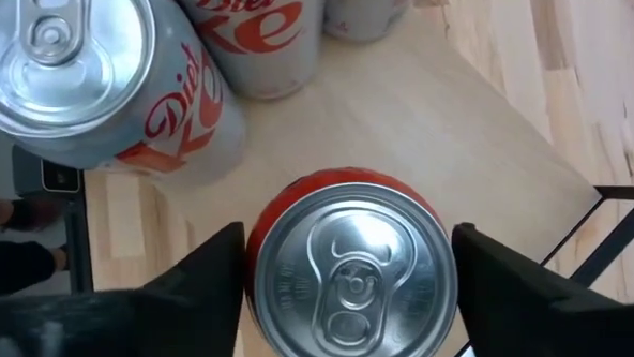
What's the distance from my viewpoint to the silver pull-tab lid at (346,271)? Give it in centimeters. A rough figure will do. Its depth is about 9 cm.
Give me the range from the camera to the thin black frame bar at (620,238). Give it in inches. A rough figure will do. 7 in from the camera.
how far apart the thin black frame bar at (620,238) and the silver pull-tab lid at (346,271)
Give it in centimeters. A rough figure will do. That's roughly 19 cm.
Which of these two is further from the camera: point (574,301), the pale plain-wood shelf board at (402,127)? Probably the pale plain-wood shelf board at (402,127).
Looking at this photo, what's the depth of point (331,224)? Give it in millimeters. I'd estimate 87 mm.
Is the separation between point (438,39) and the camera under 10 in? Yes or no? Yes.
